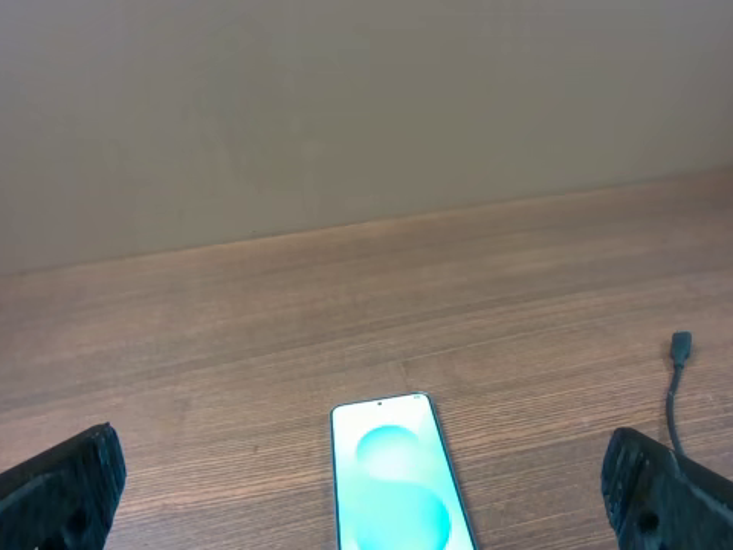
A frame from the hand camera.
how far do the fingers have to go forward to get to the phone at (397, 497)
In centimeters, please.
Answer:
12.3
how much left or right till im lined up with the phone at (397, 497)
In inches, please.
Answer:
0.6 right
